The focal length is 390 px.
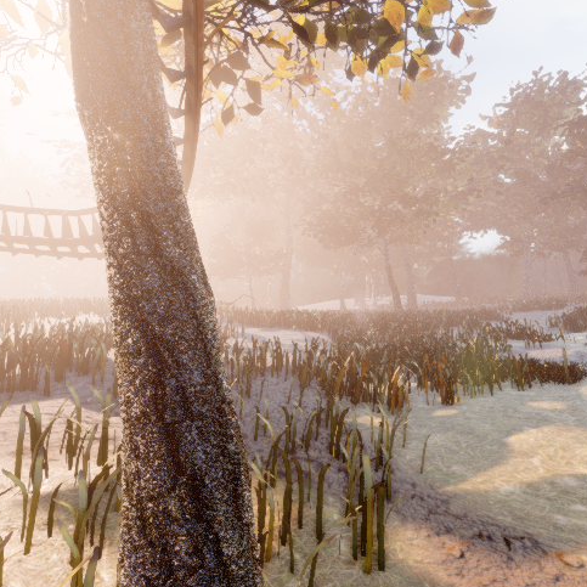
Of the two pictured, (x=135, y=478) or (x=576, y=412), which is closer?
(x=135, y=478)

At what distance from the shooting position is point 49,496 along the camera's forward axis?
4.97 meters

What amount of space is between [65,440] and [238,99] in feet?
176

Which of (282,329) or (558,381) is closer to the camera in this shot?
(558,381)

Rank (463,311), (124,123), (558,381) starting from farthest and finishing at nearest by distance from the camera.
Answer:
(463,311)
(558,381)
(124,123)

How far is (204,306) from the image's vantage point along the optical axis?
2418 mm

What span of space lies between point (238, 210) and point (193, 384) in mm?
47953

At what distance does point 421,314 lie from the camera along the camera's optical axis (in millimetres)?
39745

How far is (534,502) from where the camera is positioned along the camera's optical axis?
5.50 metres

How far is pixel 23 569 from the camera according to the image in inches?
150

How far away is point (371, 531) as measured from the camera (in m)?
4.06

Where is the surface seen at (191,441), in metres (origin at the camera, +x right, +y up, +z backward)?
(-0.55, -0.79, -2.15)

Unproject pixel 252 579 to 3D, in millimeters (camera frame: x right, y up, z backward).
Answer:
(-229, -1553, -2258)

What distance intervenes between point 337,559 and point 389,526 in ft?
3.07

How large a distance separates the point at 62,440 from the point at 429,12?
33.4 ft

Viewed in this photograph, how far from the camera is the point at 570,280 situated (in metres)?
65.1

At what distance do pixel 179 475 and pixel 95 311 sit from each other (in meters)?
32.8

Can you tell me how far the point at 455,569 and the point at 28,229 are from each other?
63.2 feet

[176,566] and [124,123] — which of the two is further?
[124,123]

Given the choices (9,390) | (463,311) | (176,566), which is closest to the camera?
(176,566)

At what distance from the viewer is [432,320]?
3308 centimetres

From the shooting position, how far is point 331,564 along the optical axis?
164 inches

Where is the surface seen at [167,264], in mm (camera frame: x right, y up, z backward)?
(-777, 188, -2375)
